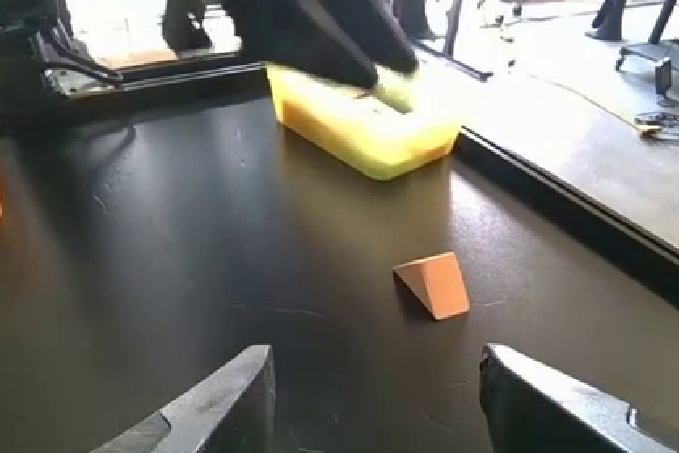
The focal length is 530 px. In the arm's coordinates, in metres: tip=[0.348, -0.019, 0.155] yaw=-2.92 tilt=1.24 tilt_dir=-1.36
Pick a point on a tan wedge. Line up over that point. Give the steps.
Tan wedge: at (434, 285)
Going straight down, the gripper lands: below the image
Error right in the image: about 0.059 m
Error up in the image: about 0.196 m
Image right, in the arm's axes = (cos(yaw), sin(yaw)) = (cos(-2.92), sin(-2.92)) = (-0.976, -0.220)
Image up, in the arm's axes = (-sin(yaw), cos(yaw)) = (0.220, -0.976)
Move = error right * image right + error up * image up = 0.059 * (-0.976, -0.220) + 0.196 * (0.220, -0.976) = (-0.014, -0.204) m
New position = tip + move = (0.348, -0.019) + (-0.014, -0.204) = (0.334, -0.223) m
Length of the move = sqrt((-0.014)^2 + (-0.204)^2) = 0.204 m
Lined up before the move (within 0.02 m)? 0.204 >= 0.02, so no
